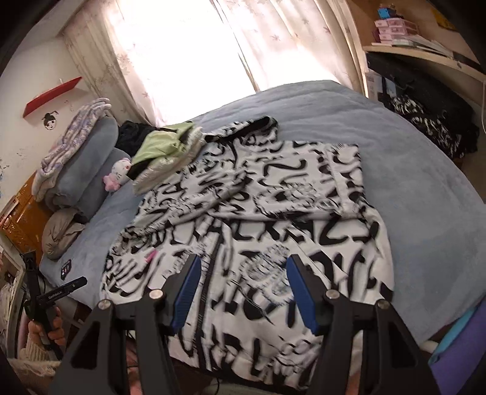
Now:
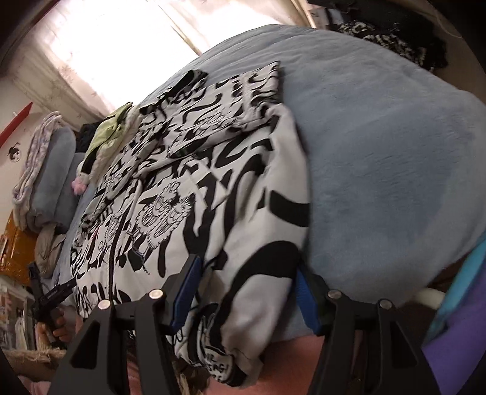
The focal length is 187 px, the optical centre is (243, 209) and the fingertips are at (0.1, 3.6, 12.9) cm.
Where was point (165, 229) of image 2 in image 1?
[287, 289]
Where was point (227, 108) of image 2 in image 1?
[318, 183]
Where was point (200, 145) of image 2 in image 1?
[300, 216]
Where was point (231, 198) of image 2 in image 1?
[349, 279]
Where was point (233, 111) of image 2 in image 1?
[326, 190]
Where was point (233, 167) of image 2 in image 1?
[340, 251]
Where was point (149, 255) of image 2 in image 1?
[274, 310]
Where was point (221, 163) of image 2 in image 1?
[324, 242]
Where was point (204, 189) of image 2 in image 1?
[320, 264]
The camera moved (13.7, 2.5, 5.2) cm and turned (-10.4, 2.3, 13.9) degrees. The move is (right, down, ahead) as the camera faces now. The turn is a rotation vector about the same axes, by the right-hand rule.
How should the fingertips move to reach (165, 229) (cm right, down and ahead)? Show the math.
Same point in image 1: (287, 289)
Lens distortion: too large to triangulate
Estimated depth ≈ 17.0 cm
Right of the camera ≈ -7.6 cm
Down from the camera ≈ 1.9 cm
Offset = (right, down, depth) - fingertips = (-7.6, 1.9, 17.0) - (0.1, 3.6, 12.9) = (-7.7, -1.7, 4.1) cm
Between the fingers? no
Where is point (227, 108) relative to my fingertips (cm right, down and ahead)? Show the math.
Same point in image 1: (318, 183)
Lens distortion: too large to triangulate
Estimated depth ≈ 28.6 cm
Right of the camera ≈ -2.8 cm
Down from the camera ≈ -17.3 cm
Offset = (right, down, depth) - fingertips = (-2.8, -17.3, 28.6) - (0.1, 3.6, 12.9) = (-2.9, -20.9, 15.7) cm
Between the fingers? no
